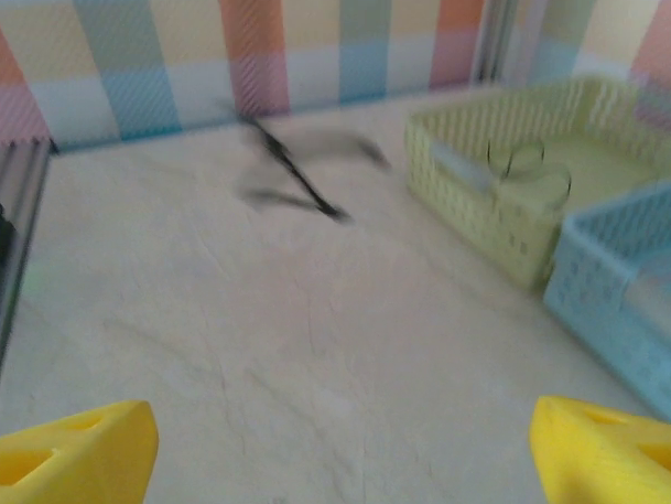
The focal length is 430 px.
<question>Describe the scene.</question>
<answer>A pale, marbled surface has a blurry, thin black object lying on it, with a pale green basket and a light blue basket to the right. A colorful checked backdrop runs along the back. Two yellow gripper fingers show at the bottom corners.</answer>
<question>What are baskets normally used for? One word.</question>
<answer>Storage</answer>
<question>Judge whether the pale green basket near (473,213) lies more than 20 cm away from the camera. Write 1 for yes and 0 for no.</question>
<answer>1</answer>
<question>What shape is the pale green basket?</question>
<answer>It is rectangular with an open top.</answer>
